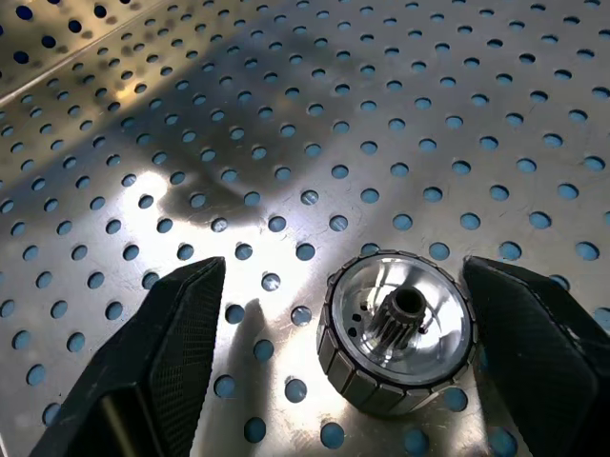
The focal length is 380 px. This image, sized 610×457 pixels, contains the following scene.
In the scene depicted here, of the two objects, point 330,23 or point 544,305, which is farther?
point 330,23

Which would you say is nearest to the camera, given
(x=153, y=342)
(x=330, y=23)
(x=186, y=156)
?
(x=153, y=342)

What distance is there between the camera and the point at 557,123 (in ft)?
0.432

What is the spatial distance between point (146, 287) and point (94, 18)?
15.9 centimetres

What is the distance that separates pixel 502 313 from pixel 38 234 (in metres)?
0.154

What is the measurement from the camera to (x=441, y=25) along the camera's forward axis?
165 mm

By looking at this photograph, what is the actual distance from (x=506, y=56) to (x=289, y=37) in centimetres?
9.5

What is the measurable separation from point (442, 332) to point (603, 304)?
54 millimetres

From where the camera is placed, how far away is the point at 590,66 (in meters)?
0.142

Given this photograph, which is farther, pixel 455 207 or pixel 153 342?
pixel 455 207

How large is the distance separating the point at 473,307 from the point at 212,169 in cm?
10.2

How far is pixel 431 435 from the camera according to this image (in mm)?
92

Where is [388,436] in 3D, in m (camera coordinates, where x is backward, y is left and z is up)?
(-0.093, -0.022, -0.051)

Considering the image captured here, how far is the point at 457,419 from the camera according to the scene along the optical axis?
9.3 cm

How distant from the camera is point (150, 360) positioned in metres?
0.059

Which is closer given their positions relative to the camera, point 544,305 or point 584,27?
point 544,305

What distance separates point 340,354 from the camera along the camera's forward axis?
0.274 feet

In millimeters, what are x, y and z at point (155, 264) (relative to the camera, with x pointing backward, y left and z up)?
(-127, 48, -11)

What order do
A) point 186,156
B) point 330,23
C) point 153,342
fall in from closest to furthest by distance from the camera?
1. point 153,342
2. point 186,156
3. point 330,23

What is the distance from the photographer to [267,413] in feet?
0.325

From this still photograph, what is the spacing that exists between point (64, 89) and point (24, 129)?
28 millimetres

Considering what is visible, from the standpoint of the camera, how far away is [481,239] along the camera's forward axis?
0.116m

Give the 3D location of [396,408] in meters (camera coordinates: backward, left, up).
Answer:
(-0.088, -0.023, -0.042)
